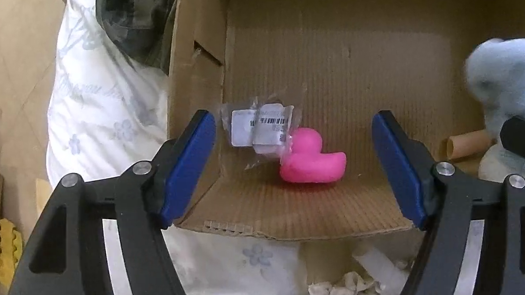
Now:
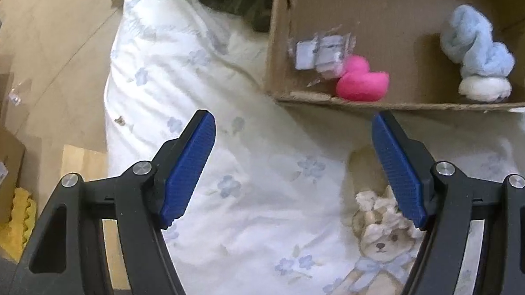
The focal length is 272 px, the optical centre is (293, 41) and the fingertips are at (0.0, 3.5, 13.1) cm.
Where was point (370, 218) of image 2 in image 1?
out of view
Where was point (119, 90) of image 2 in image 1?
[55, 158]
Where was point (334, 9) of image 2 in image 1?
[280, 62]
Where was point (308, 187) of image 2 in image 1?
[257, 275]
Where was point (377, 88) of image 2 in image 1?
[331, 175]
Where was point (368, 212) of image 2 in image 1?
out of view
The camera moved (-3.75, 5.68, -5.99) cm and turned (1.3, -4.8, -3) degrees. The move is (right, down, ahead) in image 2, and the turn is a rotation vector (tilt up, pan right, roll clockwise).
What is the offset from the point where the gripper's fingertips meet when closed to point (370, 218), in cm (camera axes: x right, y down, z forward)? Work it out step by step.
Same point in image 1: out of view, so can't triangulate
Estimated depth ~ 17.4 cm
Right of the camera ~ 6.0 cm
Down from the camera ~ 13.9 cm
Offset = (right, down, depth) - fingertips = (6.0, 13.9, 17.4) - (0.0, 3.5, 13.1) = (6.0, 10.4, 4.3) cm
Between the fingers? no
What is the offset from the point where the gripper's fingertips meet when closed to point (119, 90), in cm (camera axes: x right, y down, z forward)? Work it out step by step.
Same point in image 1: (55, 158)
Lens distortion: too large to triangulate
Estimated depth ~ 25.1 cm
Right of the camera ~ -19.2 cm
Down from the camera ~ 5.4 cm
Offset = (right, down, depth) - fingertips = (-19.2, 5.4, 25.1) - (0.0, 3.5, 13.1) = (-19.2, 1.9, 12.0) cm
Between the fingers? no
